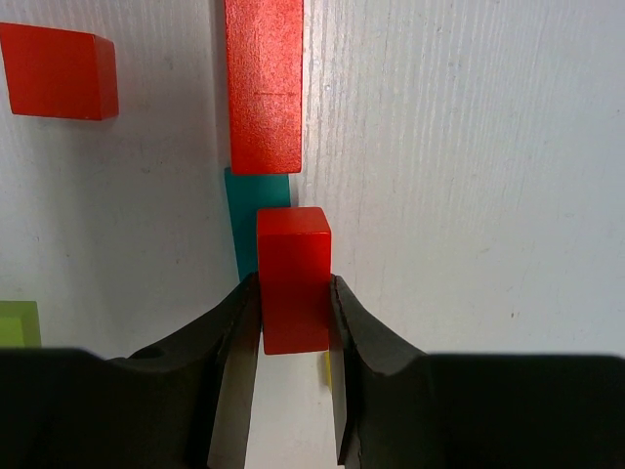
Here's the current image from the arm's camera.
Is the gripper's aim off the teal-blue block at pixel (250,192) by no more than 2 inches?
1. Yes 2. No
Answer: 1
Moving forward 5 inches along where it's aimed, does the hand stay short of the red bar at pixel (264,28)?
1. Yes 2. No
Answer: 2
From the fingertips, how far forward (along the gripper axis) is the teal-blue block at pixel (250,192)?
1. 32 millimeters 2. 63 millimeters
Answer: 1
